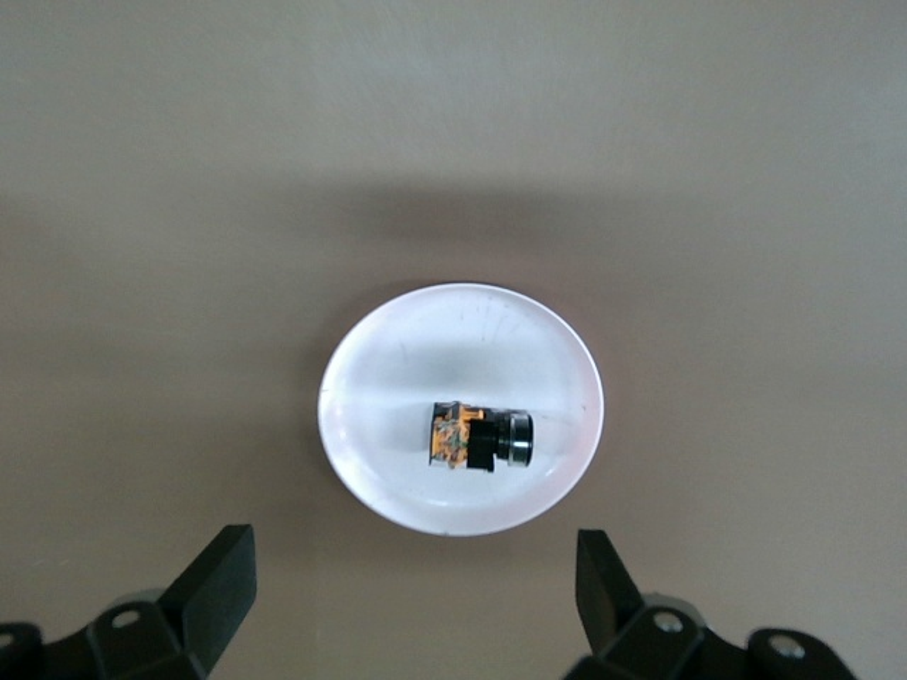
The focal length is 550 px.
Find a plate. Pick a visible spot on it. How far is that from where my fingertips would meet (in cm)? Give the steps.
Where the fingertips would meet: pixel (420, 542), depth ≈ 16.4 cm
Plate: pixel (471, 343), depth ≈ 36.0 cm
Ahead = object depth - fingertip depth = 36.0 - 16.4 = 19.6 cm
Right of the fingertips ≈ 2.0 cm
Down from the fingertips ≈ -5.9 cm
Straight-line distance = √(ahead² + right² + down²) = √(19.6² + 2.0² + (-5.9)²) = 20.6 cm
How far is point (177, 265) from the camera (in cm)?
33.9
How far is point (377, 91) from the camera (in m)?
0.307
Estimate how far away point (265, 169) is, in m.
0.320
